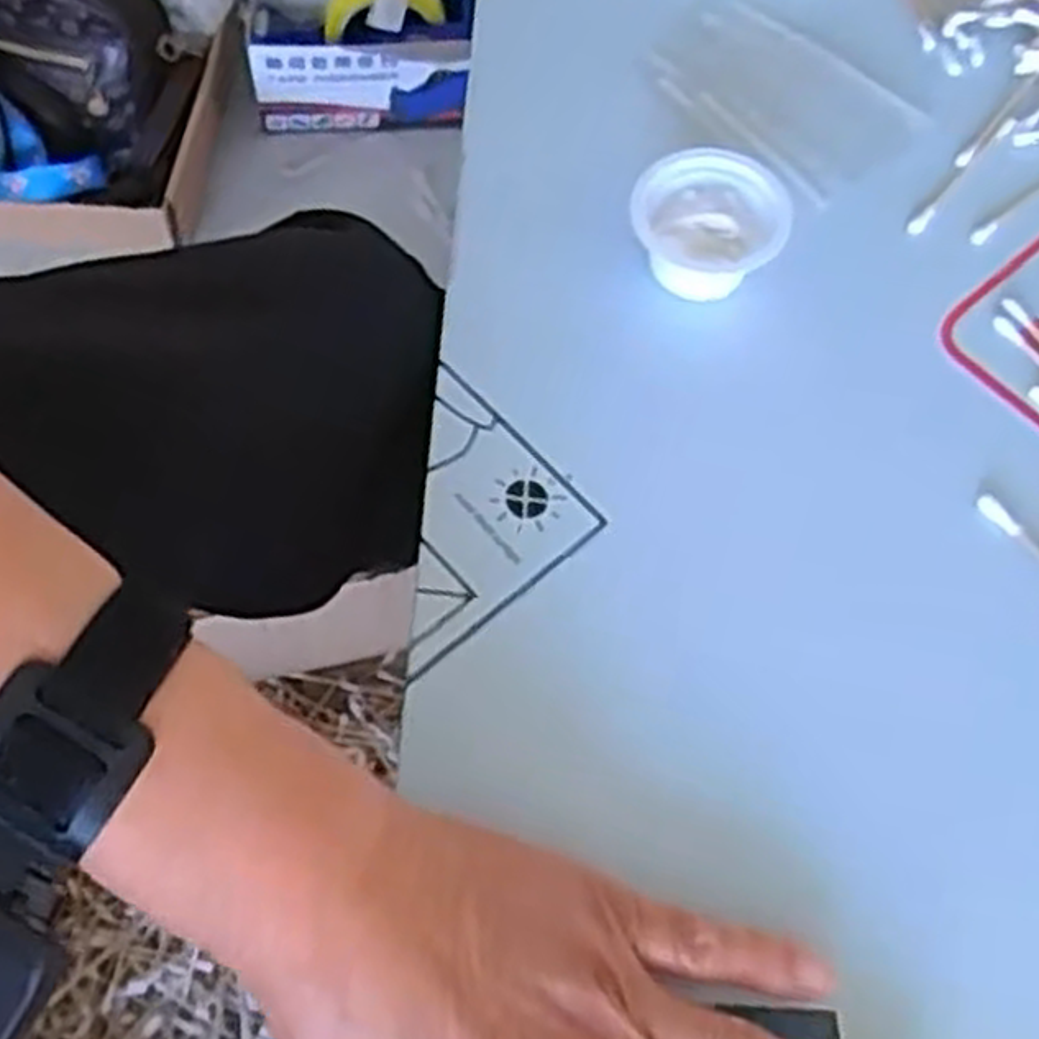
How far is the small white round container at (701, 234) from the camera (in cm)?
42.5
